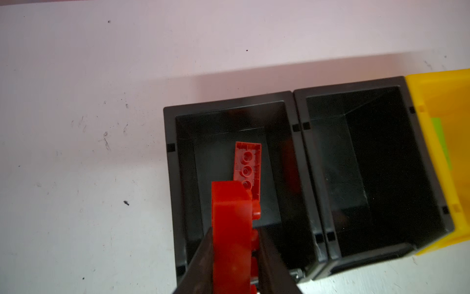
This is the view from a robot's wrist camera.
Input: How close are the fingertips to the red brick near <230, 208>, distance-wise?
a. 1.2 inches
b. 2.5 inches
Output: a
